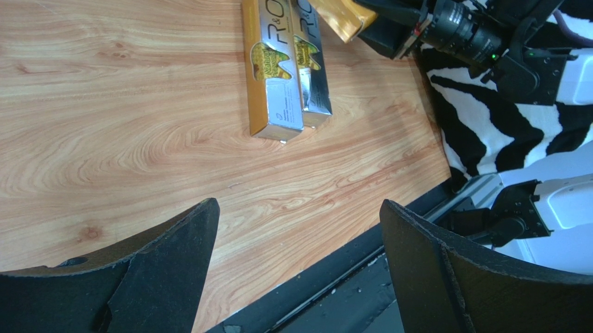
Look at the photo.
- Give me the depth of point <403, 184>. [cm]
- 49.9 cm or so.
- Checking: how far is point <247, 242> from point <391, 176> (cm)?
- The distance is about 27.5 cm.
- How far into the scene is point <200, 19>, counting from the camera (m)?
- Roughly 0.347 m.
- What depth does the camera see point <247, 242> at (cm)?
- Point <247, 242> sits about 31.1 cm away.
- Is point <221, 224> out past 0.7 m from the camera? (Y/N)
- N.
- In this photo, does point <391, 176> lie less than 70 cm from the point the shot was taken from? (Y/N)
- Y.
